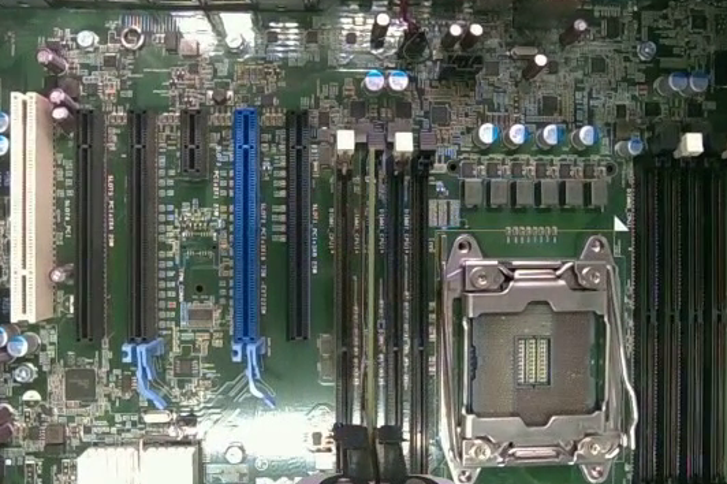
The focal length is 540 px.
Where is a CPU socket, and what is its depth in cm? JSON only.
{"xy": [533, 379], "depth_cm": 22.1}
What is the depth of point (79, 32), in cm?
21.5
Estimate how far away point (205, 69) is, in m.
0.218
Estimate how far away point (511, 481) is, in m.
0.223
